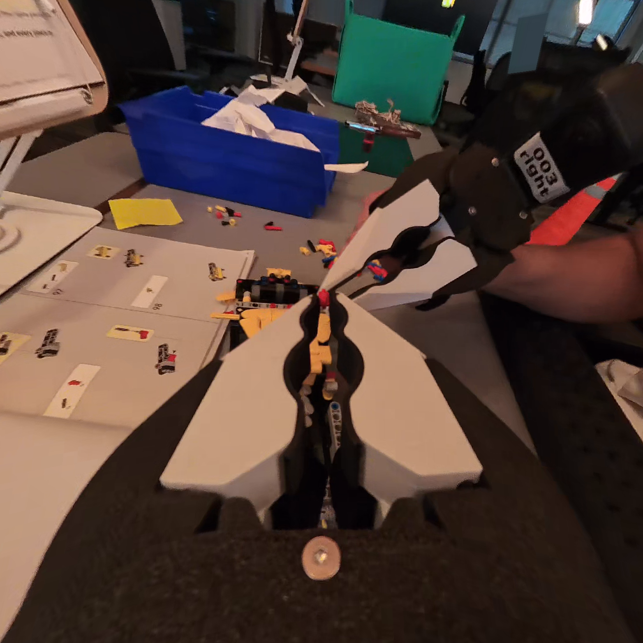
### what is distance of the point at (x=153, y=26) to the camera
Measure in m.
roughly 1.243 m

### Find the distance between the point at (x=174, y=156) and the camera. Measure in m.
roughly 0.486 m

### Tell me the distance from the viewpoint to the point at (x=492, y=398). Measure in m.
roughly 0.310 m

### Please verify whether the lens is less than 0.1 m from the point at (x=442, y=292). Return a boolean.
false

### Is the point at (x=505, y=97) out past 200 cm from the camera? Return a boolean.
false

